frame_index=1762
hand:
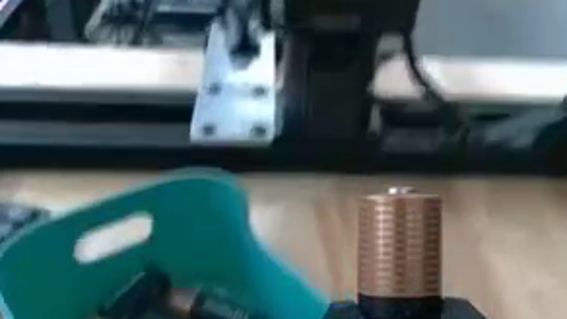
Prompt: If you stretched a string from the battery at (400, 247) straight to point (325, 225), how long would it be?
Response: 25.0 centimeters

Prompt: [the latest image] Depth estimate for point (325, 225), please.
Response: 34.2 centimeters

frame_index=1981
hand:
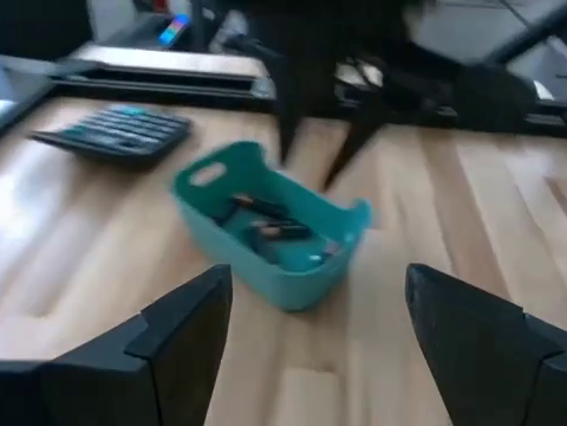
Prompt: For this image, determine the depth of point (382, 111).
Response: 20.0 centimeters

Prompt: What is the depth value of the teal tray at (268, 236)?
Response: 34.4 centimeters

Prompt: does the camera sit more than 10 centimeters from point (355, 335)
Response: yes

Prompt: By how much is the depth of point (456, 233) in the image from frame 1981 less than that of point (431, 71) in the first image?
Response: 15.0 centimeters

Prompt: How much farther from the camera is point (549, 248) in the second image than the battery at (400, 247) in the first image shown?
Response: 25.0 centimeters

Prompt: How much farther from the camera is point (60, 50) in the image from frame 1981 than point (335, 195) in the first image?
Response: 220.6 centimeters

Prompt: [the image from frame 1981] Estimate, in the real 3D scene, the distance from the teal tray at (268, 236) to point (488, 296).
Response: 26.8 centimeters

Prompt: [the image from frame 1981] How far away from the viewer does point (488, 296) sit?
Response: 8.2 centimeters

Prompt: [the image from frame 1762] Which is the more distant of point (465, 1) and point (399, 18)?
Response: point (465, 1)

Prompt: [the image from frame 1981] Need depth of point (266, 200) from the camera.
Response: 37.0 centimeters

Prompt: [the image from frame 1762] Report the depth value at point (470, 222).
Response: 34.4 centimeters

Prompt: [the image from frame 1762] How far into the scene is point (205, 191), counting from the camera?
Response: 28.9 centimeters

